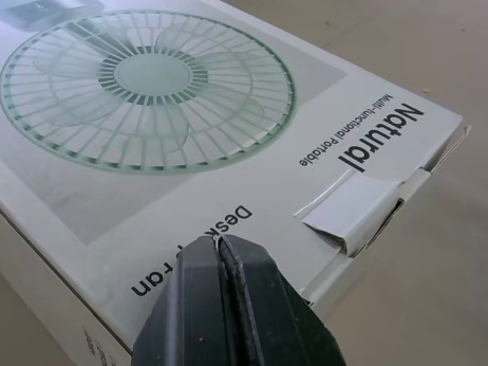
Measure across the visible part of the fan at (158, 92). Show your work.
True size ~ 11.1 cm
Edges: (0, 92), (293, 92)
Size in the image = 293 - 0 = 293 px
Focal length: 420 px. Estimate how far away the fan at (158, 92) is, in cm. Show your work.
Distance = focal length * true size / size in the image = 420 * 11.1 / 293 = 15.9 cm
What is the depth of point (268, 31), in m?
0.195
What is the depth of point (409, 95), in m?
0.170
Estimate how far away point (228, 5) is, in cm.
20.9
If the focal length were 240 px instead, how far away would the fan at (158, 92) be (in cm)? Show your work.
Distance = focal length * true size / size in the image = 240 * 11.1 / 293 = 9.1 cm
